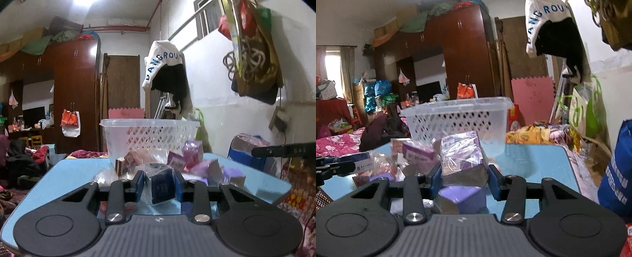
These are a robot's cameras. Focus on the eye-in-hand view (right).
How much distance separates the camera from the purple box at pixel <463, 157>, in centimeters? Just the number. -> 13.0
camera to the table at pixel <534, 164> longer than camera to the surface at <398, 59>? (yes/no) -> No.
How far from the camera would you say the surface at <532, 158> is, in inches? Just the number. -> 14.5
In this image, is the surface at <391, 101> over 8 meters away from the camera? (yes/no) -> No.
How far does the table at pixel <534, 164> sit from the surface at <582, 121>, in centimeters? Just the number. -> 72.6
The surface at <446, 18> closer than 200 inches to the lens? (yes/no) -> Yes.
